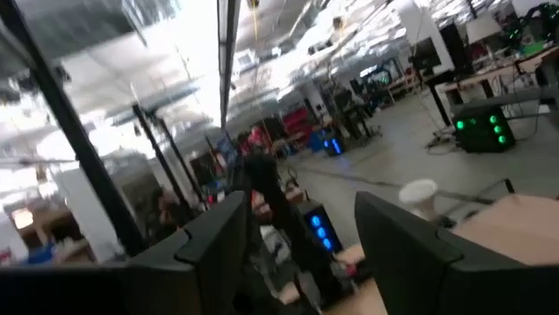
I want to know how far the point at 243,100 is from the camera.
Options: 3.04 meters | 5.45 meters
5.45 meters
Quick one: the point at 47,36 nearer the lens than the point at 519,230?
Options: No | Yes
No
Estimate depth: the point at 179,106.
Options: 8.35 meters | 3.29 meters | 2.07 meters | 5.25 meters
5.25 meters
